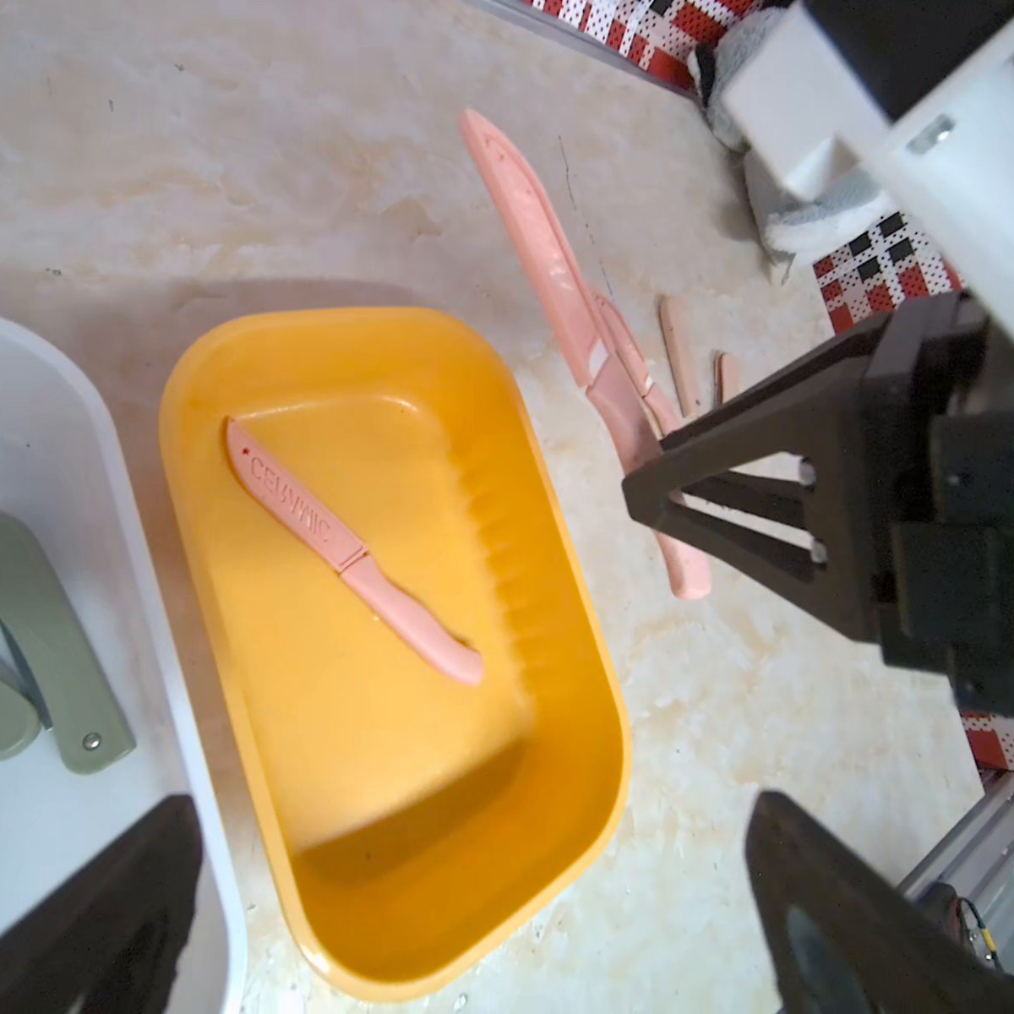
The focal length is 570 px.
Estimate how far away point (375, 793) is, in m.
0.266
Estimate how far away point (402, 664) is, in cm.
28.8
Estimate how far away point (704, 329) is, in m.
0.500
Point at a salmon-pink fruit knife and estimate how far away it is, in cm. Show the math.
Pixel: (273, 487)
Endpoints: (225, 441), (479, 682)
Size in pixels = sqrt((479 - 225)^2 + (682 - 441)^2) = 350 px
Physical size ≈ 16.9 cm
Depth = focal length * physical size / size in pixels = 570 * 16.9 / 350 = 27.5 cm
